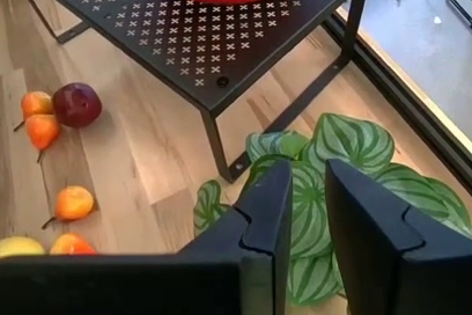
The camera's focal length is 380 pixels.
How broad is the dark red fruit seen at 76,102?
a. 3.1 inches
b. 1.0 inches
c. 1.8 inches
c.
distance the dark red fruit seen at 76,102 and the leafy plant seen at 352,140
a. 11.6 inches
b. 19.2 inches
a.
